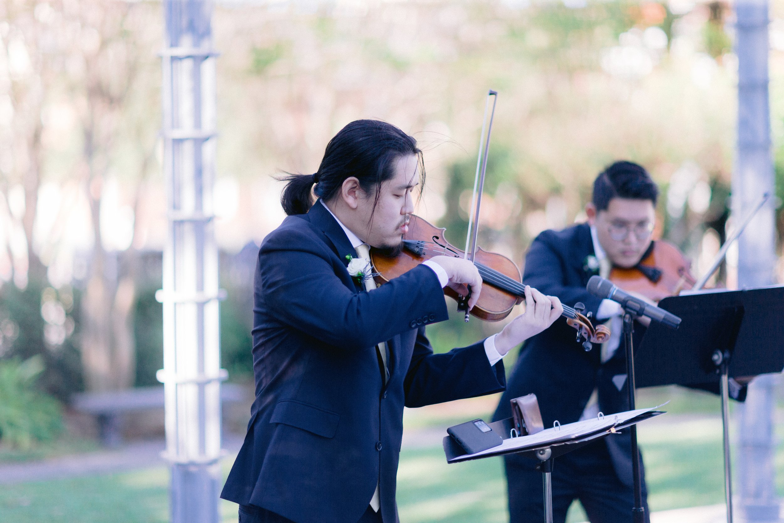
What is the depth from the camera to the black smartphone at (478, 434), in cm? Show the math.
Edge pixels: (447, 429), (502, 442)
Real size parallel to the image plane ≈ 15.7 cm
Size in pixels = √((502 − 447)² + (442 − 429)²) = 57 px
Focal length ≈ 1610 px
Distance from the camera = focal length × real size ÷ size in pixels = 1610 × 15.7 ÷ 57 = 443.5 cm
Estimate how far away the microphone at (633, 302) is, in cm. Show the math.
Edge pixels: (588, 282), (679, 323)
Real size parallel to the image plane ≈ 31.9 cm
Size in pixels = √((679 − 588)² + (323 − 282)²) = 100 px
Distance from the camera = focal length × real size ÷ size in pixels = 1610 × 31.9 ÷ 100 = 513.6 cm
